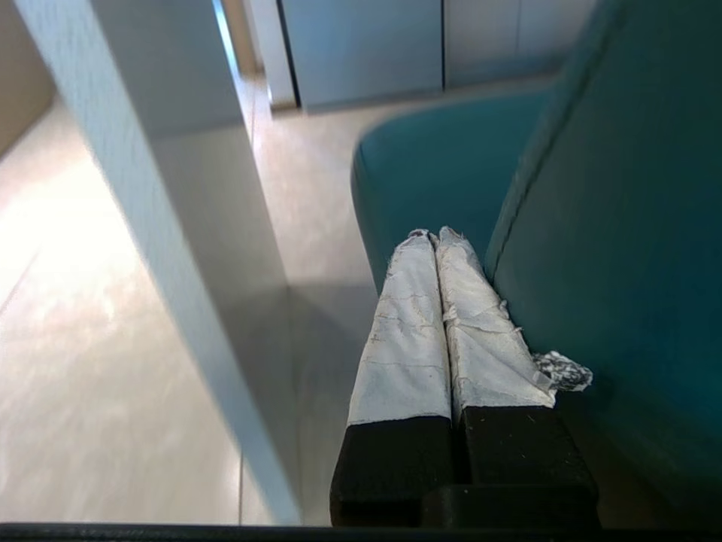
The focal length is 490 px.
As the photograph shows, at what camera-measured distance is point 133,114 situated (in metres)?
0.362

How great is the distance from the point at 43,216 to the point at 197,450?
119.9 centimetres

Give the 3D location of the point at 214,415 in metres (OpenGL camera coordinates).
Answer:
(-0.281, -0.280, -0.955)

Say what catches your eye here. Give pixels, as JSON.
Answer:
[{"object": "teal leather", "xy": [662, 264]}]

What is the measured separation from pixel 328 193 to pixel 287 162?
289 millimetres

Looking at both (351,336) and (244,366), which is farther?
(351,336)

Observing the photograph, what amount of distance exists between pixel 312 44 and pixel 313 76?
0.407 ft

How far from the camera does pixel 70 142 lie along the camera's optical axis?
84.99 inches

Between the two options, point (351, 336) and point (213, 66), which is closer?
point (213, 66)

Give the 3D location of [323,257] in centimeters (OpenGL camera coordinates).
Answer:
(-9.8, 3.7, -131.9)

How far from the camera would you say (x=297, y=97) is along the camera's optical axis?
213.5 centimetres

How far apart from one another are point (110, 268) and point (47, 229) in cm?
39.0

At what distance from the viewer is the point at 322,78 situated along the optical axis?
2083 mm

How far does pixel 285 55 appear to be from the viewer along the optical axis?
2030mm

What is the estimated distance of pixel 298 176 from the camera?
66.71 inches

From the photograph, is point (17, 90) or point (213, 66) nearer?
point (213, 66)

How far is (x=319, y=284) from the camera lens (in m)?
1.230

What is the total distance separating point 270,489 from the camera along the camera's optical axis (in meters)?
0.697
